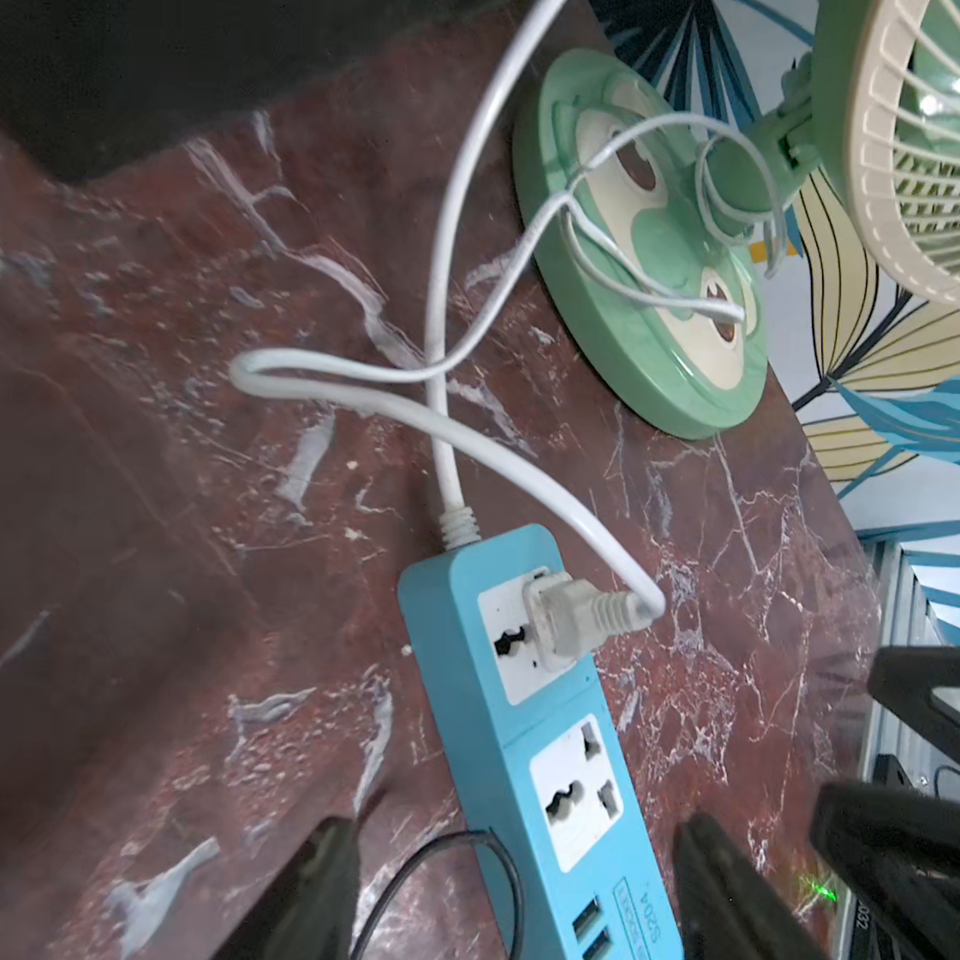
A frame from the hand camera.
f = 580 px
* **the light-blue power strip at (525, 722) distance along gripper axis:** 7 cm
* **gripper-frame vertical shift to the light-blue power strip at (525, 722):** down 5 cm
